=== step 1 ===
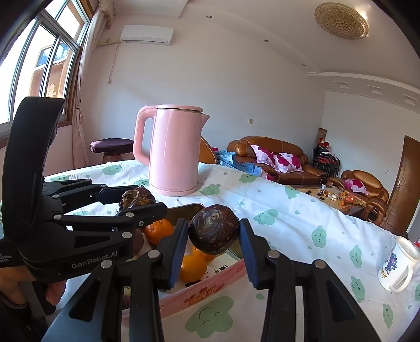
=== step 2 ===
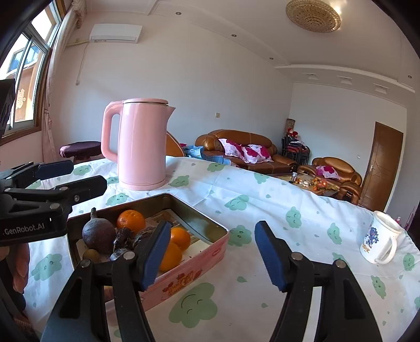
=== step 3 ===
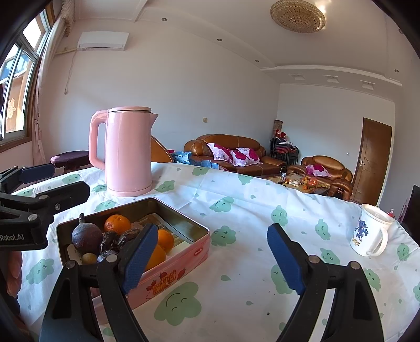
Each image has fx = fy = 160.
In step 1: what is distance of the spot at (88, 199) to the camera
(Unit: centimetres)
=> 13.2
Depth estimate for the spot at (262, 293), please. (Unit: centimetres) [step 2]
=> 16.4
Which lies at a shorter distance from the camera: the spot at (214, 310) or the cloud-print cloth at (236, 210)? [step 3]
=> spot at (214, 310)
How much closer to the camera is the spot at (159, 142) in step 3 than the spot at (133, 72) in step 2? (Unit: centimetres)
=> 35.9
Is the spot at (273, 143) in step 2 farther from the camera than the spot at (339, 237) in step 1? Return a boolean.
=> True
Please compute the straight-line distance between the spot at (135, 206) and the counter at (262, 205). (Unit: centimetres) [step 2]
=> 28.5
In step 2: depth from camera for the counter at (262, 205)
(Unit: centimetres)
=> 38.1
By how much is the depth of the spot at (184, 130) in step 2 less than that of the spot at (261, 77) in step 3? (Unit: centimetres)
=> 82.9
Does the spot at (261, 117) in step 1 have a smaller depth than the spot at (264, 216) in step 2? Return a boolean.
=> False
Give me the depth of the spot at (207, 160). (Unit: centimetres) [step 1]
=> 133.1
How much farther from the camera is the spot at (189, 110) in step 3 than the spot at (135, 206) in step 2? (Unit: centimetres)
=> 242.3
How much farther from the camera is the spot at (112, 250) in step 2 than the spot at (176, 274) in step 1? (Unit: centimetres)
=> 9.7
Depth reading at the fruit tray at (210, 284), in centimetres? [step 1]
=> 15.3
